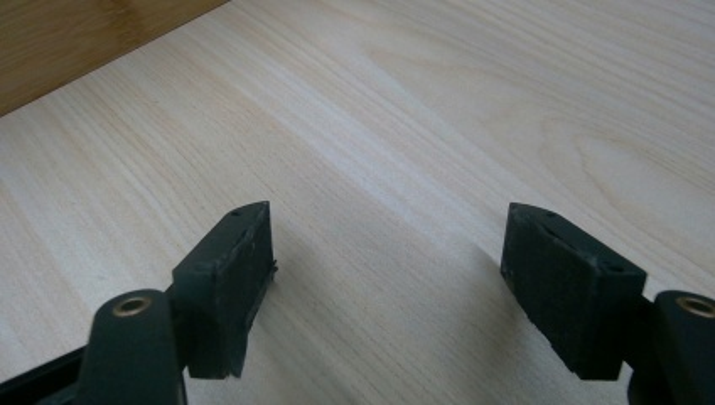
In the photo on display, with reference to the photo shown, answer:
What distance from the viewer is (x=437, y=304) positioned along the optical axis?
0.102 metres

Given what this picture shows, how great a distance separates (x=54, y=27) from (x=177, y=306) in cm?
13.2

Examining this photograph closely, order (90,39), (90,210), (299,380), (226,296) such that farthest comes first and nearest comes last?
1. (90,39)
2. (90,210)
3. (299,380)
4. (226,296)

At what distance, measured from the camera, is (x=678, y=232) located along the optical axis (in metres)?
0.114

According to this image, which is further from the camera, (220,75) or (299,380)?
(220,75)

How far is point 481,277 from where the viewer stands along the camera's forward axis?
0.349ft

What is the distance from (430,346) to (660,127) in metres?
0.121

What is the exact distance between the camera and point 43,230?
113mm

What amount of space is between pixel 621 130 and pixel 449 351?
106 millimetres

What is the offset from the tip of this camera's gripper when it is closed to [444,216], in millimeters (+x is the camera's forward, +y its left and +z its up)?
(4, -19, 2)

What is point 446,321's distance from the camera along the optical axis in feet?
0.327

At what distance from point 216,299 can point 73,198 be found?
0.299ft

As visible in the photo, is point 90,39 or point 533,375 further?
point 90,39

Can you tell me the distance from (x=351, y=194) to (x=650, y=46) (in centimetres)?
15.1

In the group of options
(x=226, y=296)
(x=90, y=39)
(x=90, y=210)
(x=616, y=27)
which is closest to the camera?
(x=226, y=296)

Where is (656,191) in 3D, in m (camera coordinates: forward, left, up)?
(0.121, -0.100, 0.004)

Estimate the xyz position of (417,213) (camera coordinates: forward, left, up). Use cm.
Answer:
(11.7, -1.9, -0.4)

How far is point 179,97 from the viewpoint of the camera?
5.62 inches

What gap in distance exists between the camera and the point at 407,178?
4.87 inches

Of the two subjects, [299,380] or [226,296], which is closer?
[226,296]

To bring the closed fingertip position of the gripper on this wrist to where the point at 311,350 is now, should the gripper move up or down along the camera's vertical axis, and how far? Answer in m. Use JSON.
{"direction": "down", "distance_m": 0.032}

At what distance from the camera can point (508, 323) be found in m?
0.100

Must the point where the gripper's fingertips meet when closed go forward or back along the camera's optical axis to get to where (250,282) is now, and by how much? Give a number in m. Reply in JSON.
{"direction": "back", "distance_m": 0.035}

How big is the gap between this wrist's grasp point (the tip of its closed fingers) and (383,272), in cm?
1.5

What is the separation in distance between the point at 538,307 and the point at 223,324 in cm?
6.3

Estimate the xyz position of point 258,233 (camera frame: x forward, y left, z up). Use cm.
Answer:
(8.2, 2.2, -0.7)

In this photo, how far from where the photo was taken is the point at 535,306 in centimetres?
7.8
